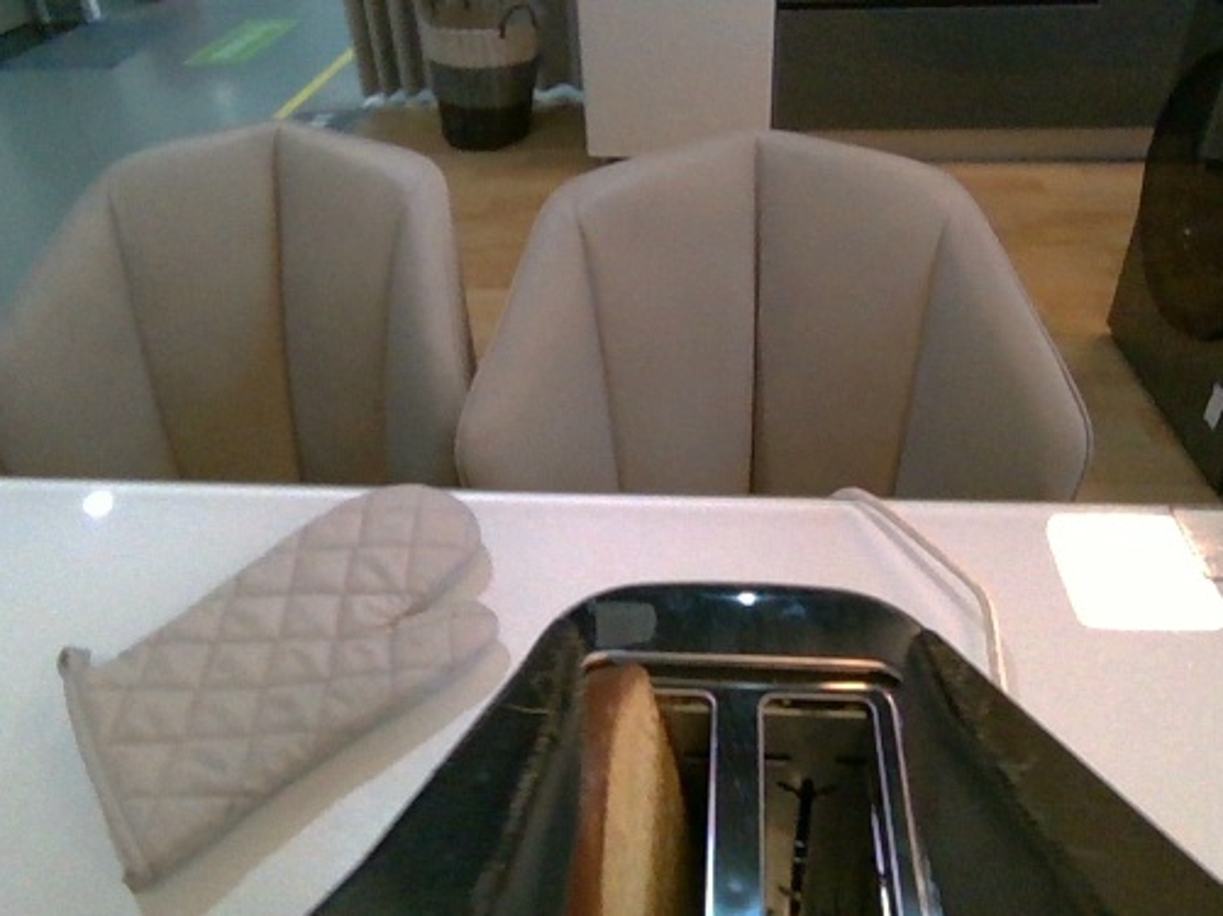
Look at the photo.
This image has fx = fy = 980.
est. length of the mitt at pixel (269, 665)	10 inches.
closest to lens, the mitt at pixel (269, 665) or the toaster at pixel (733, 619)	The toaster.
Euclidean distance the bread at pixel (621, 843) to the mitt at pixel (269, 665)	14 inches.
